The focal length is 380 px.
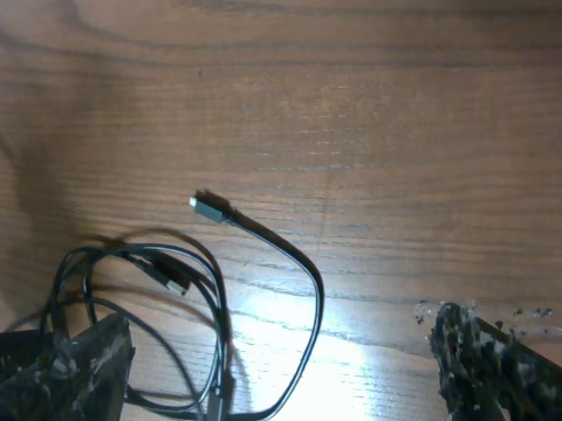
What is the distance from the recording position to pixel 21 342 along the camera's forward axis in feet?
0.92

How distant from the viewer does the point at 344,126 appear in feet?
0.77

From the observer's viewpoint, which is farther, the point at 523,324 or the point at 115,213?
the point at 115,213

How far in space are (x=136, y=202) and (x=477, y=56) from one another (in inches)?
9.51

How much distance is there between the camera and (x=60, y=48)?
0.28 metres

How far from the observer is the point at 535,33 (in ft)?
0.67

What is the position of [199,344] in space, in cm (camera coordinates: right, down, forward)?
(-6.1, 10.1, 28.6)

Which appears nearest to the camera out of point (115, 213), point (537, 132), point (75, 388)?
point (75, 388)

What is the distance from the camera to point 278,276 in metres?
0.26

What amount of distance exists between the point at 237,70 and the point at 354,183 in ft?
0.35

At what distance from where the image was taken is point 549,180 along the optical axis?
0.21 meters

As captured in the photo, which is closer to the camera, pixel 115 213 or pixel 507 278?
pixel 507 278

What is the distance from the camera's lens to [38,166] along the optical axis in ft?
0.98

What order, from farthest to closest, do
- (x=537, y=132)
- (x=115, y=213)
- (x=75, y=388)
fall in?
(x=115, y=213) → (x=537, y=132) → (x=75, y=388)

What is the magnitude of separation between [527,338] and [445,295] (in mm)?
52

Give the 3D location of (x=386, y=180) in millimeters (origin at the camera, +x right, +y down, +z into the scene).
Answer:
(65, -18, 234)

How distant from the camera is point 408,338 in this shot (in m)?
0.24

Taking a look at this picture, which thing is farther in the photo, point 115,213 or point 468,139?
point 115,213

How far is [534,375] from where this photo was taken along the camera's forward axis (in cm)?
6.1

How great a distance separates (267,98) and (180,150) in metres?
0.07

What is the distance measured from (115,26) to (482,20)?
23.7 centimetres

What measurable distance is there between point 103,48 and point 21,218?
6.25 inches

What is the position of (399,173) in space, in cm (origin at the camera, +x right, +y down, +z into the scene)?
(7.2, -2.2, 23.1)
